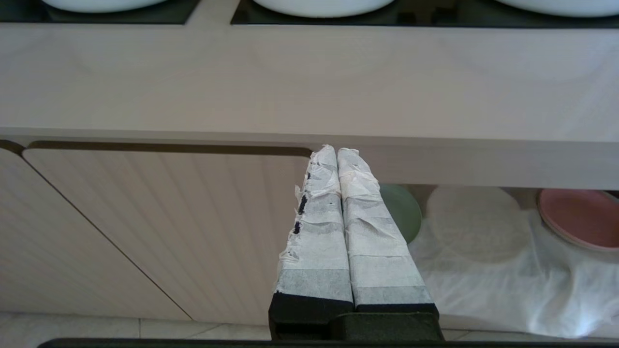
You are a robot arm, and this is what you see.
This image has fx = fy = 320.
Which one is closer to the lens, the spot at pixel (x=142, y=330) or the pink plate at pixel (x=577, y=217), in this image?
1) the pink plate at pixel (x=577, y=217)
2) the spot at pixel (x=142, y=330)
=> 1
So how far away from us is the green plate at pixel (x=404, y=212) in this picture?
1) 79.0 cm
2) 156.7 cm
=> 1
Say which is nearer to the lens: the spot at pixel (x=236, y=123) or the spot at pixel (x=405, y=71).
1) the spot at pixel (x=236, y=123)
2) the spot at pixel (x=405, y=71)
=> 1
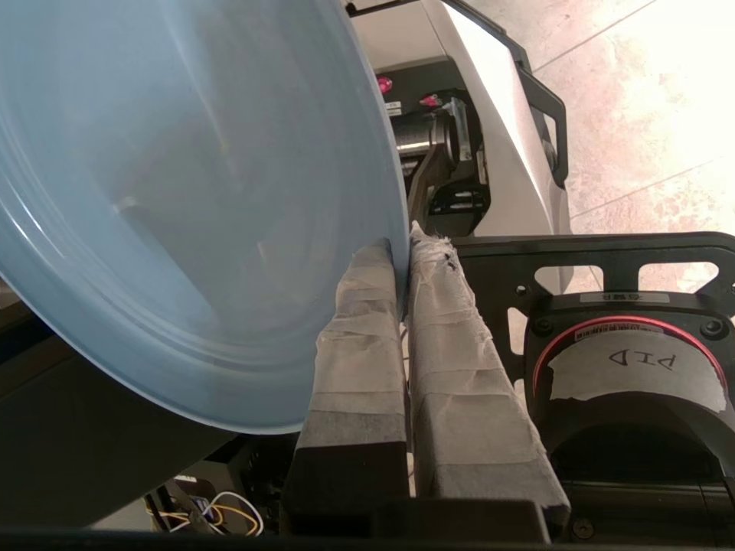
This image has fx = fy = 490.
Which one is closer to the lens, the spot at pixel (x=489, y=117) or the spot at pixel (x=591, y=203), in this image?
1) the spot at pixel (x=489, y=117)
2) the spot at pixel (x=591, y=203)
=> 1
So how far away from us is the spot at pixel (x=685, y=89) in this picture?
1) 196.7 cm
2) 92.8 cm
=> 2
